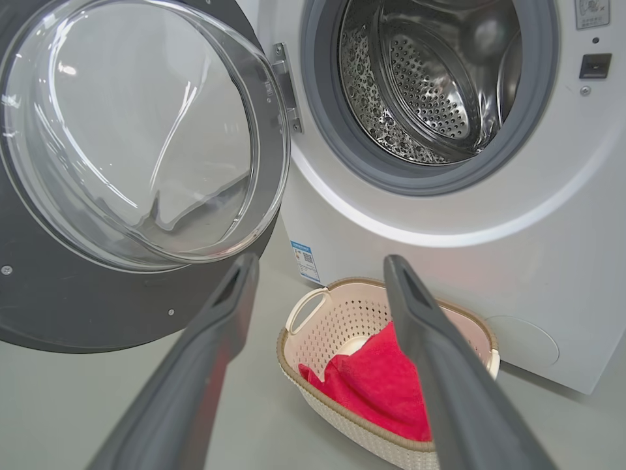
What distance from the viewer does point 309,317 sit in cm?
54.6

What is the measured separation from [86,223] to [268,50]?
365mm

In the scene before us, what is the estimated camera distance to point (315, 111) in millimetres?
525

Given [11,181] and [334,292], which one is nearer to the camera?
[11,181]

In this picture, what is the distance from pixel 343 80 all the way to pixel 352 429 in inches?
20.95

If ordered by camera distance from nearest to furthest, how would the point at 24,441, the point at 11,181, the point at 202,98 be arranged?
the point at 11,181
the point at 202,98
the point at 24,441

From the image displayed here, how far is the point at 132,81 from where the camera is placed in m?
0.311

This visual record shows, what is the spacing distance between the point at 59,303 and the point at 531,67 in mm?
508

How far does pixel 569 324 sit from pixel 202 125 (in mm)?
531

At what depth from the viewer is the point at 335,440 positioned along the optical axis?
0.472 m

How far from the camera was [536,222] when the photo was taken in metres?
0.377

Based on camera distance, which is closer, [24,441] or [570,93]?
[570,93]

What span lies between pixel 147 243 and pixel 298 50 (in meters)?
0.347

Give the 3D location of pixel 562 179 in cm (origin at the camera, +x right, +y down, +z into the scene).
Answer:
(27.3, -6.1, 35.2)

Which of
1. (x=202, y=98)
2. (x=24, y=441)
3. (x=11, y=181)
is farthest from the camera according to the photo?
(x=24, y=441)

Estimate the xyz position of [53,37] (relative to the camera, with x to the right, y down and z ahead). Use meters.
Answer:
(-0.215, -0.164, 0.260)

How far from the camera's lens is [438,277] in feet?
1.667

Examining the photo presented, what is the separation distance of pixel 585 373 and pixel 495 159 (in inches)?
13.25

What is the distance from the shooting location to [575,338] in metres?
0.416

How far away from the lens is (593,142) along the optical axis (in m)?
0.318

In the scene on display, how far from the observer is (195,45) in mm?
353

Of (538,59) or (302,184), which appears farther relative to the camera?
(302,184)

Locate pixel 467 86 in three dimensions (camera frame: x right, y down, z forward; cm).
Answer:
(32.1, -31.0, 68.8)
